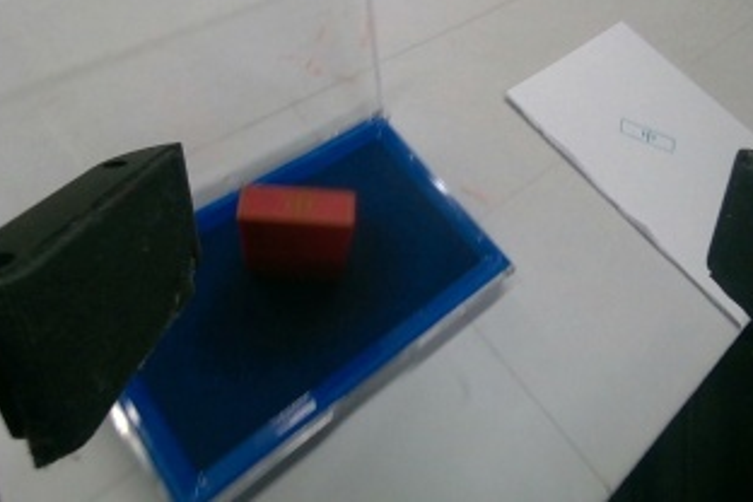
<question>Determine whether the small red block is wider than 0.02 m.
Options: Yes | No</question>
<answer>Yes</answer>
<question>How far is the shallow blue box from where the picture was taken?
Options: 0.172 m | 0.113 m | 0.262 m | 0.074 m</question>
<answer>0.172 m</answer>
<question>What is the direct line distance between the small red block at x=298, y=232 and the shallow blue box at x=317, y=341?
Options: 0.058 m | 0.040 m</question>
<answer>0.040 m</answer>
